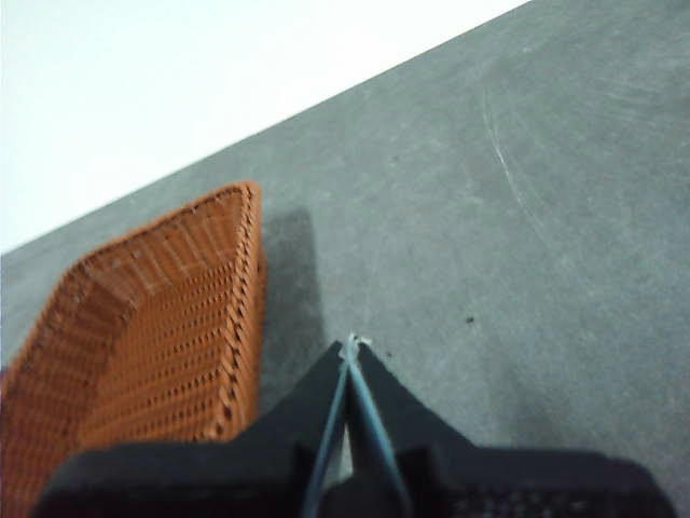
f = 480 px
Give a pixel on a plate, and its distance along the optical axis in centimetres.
No plate in view, so I can't say.

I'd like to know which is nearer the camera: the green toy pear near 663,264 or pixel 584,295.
This image doesn't seem to have a green toy pear in it.

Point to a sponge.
The camera can't see the sponge from here.

